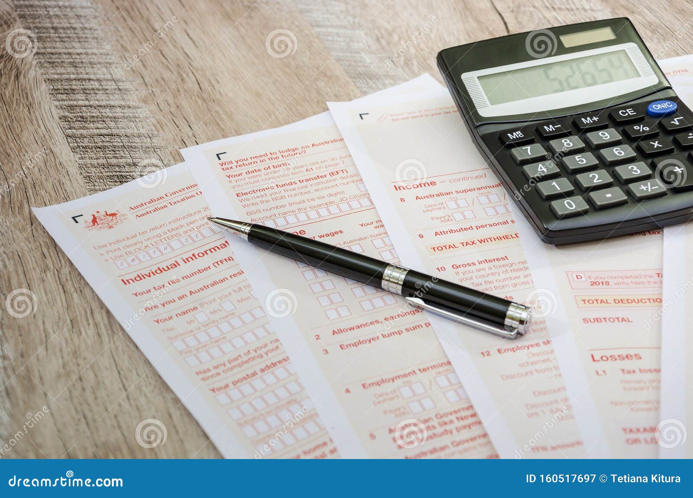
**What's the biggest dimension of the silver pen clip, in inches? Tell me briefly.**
Best guess, 1.8in.

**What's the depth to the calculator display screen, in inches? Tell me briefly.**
The camera is 17.0in from the calculator display screen.

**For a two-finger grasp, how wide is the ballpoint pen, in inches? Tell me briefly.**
0.4in, roughly.

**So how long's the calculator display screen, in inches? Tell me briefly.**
Somewhere around 2.7in.

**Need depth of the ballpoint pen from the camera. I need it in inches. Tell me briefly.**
I'd estimate 14.8in.

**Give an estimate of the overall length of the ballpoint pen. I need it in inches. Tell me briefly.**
It's 5.2in long.

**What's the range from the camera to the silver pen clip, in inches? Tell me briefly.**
Depth: 14.5in.

